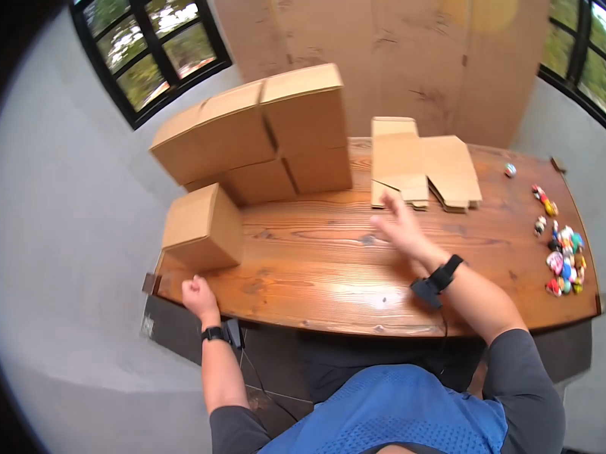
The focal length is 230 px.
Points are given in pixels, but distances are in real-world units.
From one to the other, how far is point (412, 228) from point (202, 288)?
468 mm

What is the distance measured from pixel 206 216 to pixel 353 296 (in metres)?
0.362

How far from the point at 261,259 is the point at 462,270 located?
45.0cm

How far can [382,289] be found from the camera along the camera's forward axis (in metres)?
0.459

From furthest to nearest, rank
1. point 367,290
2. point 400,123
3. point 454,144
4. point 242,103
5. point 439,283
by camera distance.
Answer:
point 400,123 > point 454,144 > point 367,290 > point 242,103 > point 439,283

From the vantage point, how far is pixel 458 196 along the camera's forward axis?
47.9 cm

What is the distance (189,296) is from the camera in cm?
48.5

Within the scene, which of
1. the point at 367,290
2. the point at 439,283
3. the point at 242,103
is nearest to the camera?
the point at 439,283

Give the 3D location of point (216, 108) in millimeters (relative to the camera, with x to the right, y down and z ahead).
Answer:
(-197, -260, 441)

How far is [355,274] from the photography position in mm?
493

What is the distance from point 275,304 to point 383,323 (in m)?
0.239

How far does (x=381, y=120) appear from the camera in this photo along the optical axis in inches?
28.63

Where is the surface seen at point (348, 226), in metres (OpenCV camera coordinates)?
(0.111, -0.001, 0.564)

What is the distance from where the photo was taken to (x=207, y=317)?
0.472 m

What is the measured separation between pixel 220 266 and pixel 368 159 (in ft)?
1.691

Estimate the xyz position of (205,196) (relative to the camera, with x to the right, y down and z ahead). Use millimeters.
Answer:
(-232, -73, 512)

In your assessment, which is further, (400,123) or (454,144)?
(400,123)

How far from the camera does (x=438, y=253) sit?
34.2 cm

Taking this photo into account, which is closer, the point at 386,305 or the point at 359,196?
the point at 386,305

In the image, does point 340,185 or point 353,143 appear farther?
point 353,143

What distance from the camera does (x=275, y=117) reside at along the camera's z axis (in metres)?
0.436

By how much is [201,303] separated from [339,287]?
32.1cm

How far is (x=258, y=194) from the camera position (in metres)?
0.632
